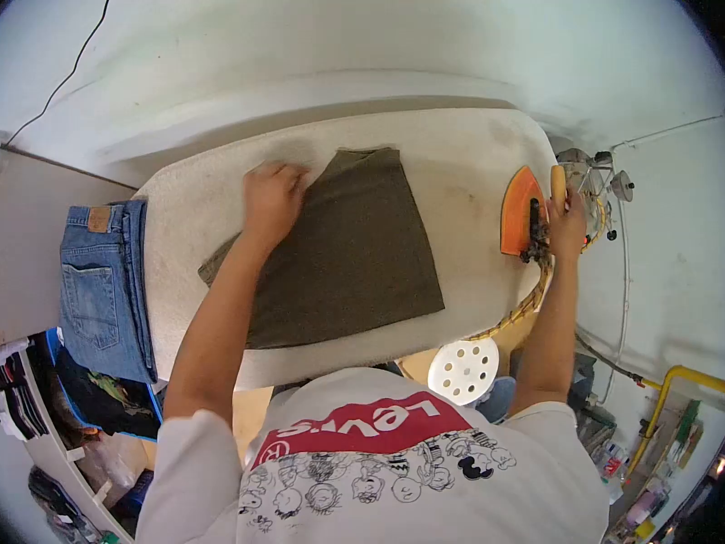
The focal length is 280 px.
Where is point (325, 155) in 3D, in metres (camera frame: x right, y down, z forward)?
(-0.062, -0.201, 0.448)

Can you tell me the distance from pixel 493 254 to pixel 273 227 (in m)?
0.408

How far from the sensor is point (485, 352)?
0.935 metres

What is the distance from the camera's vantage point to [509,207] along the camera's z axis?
19.33 inches

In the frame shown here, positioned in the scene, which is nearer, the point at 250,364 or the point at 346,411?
the point at 346,411

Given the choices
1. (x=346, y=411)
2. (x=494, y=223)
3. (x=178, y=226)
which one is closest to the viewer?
(x=346, y=411)

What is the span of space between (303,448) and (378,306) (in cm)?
29.5

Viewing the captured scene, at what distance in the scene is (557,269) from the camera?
363 mm

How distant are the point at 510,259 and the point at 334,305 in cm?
36.2

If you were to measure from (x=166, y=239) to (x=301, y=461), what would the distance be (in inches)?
17.28

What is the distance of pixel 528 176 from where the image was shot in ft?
1.600

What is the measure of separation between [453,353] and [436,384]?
13.3 cm

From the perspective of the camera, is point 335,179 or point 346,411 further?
point 335,179

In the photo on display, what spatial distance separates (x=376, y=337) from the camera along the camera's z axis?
479 mm

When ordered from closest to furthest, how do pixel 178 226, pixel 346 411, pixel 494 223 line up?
1. pixel 346 411
2. pixel 178 226
3. pixel 494 223

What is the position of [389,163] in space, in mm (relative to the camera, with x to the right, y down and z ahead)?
(48, -183, 443)

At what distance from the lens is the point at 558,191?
1.298ft

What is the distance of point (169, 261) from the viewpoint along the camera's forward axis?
1.353ft

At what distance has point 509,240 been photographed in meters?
0.491

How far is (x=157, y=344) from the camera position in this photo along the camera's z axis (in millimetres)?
418

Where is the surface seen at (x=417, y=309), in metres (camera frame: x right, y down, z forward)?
(0.097, 0.067, 0.481)

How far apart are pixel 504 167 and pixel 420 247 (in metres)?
0.267
